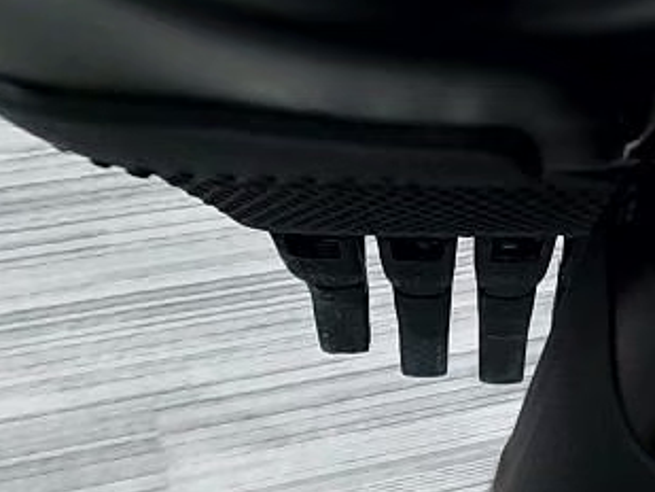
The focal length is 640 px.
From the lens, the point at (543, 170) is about 6.3 cm away.
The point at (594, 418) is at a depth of 6.0 cm.
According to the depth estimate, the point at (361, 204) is 8.0 cm from the camera.
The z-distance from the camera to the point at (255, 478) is 58.1 cm.
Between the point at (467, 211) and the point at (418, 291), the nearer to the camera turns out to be the point at (467, 211).
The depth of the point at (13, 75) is 6.5 cm.
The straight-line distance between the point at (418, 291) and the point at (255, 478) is 47.8 cm.
